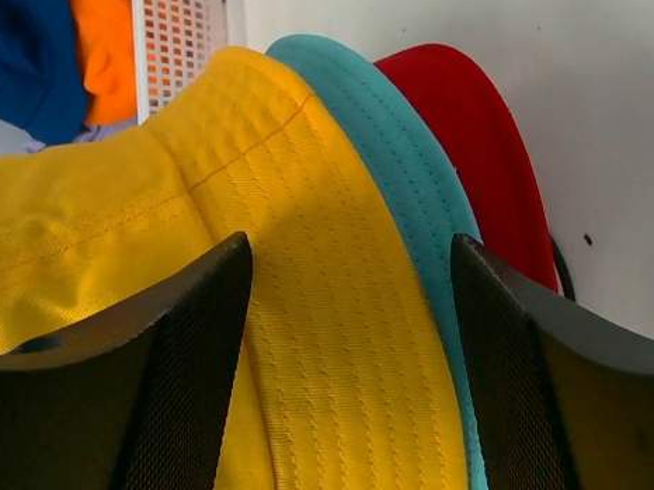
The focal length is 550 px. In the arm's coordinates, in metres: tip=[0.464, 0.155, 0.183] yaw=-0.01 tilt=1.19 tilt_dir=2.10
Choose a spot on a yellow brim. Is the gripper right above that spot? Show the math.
Yellow brim: pixel (281, 260)
Spot straight below the gripper: (352, 241)
Error right in the picture ≈ -0.011 m
Error up in the picture ≈ -0.005 m
Picture right, in the arm's axes = (cos(yaw), sin(yaw)) = (cos(-0.01), sin(-0.01)) = (1.000, -0.010)
Picture up, in the arm's axes = (-sin(yaw), cos(yaw)) = (0.010, 1.000)
Move = error right · picture right + error up · picture up = -0.011 · (1.000, -0.010) + (-0.005) · (0.010, 1.000) = (-0.011, -0.005) m
Target = tip + move = (0.464, 0.155) + (-0.011, -0.005) = (0.453, 0.150) m
Length of the move = √((-0.011)² + (-0.005)²) = 0.012 m
Lined up (within 0.02 m)? 0.012 < 0.02, so yes
